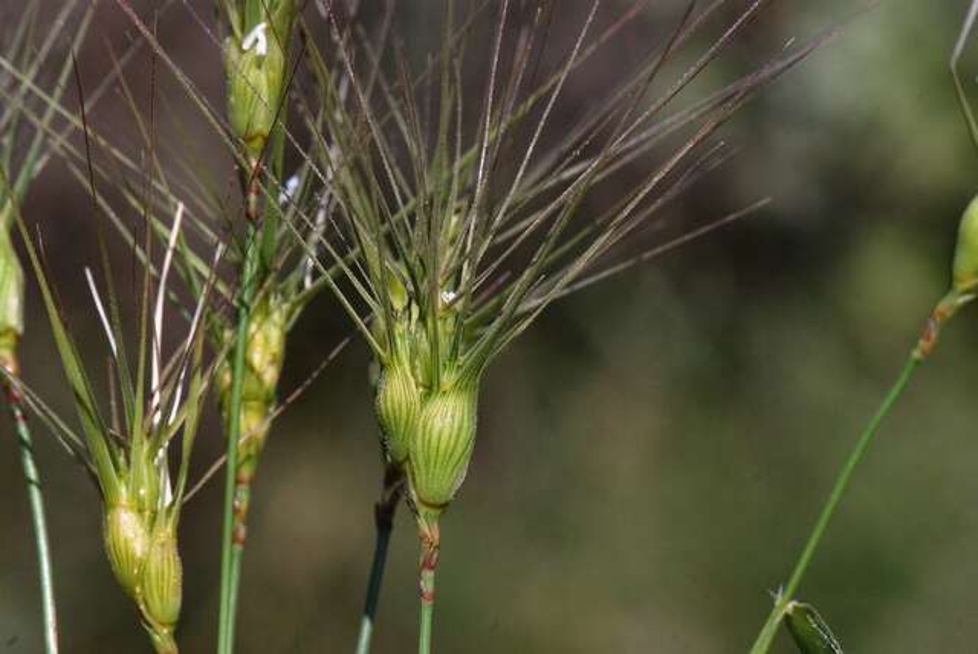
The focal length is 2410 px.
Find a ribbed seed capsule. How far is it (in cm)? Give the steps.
Location: (257, 379)
Edges: (243, 474), (271, 300)
Size in the image = √((271 − 243)² + (474 − 300)²) = 176 px
True size ≈ 1.4 cm
Distance from the camera = focal length × true size / size in the image = 2410 × 1.4 / 176 = 19.2 cm
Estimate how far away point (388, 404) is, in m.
0.17
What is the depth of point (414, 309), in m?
0.18
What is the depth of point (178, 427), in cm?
17.7
